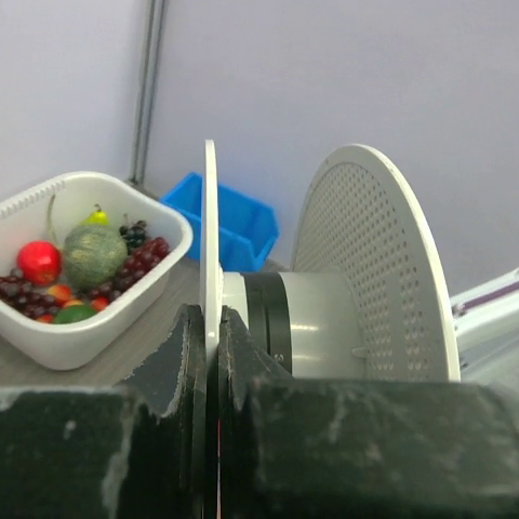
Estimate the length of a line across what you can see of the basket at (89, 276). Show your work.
Real size ≈ 29.1 cm
Opposite edges: (16, 196), (132, 323)
Apparent size = √((132 - 16)² + (323 - 196)²) = 172 px
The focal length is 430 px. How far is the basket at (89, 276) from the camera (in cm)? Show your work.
Depth = focal length · real size / apparent size = 430 · 29.1 / 172 = 72.8 cm
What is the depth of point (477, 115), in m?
0.680
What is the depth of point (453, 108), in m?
0.693
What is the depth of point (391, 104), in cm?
73.6
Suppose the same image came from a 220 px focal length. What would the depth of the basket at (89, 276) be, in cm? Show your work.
Depth = focal length · real size / apparent size = 220 · 29.1 / 172 = 37.2 cm
